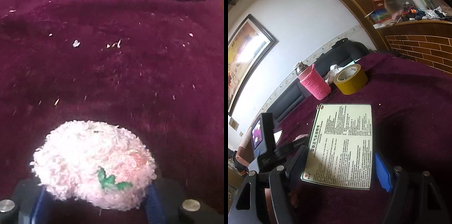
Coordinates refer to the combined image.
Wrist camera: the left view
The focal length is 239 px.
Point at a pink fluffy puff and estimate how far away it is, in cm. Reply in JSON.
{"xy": [95, 170], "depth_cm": 9.5}
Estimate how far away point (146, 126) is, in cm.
14.7
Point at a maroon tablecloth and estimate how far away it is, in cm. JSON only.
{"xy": [21, 53], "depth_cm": 18.1}
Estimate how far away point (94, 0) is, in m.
0.226
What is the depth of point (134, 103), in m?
0.157
